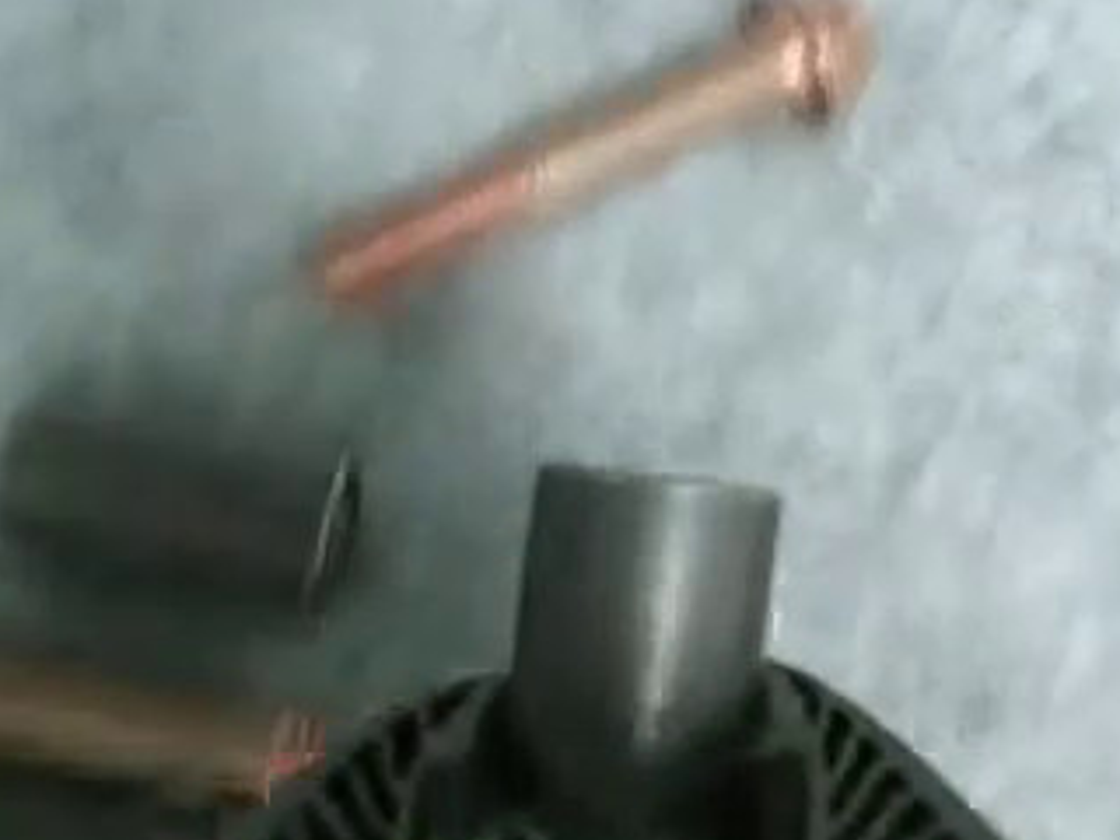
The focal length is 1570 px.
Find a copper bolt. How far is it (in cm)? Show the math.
Location: (796, 57)
Endpoints: (329, 236), (871, 25)
Size in the image = sqrt((871 - 329)^2 + (236 - 25)^2) = 582 px
True size: about 7.0 cm
Distance = focal length * true size / size in the image = 1570 * 7.0 / 582 = 18.9 cm
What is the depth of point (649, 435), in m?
0.182
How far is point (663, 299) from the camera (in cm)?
18.9
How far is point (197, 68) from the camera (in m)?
0.192
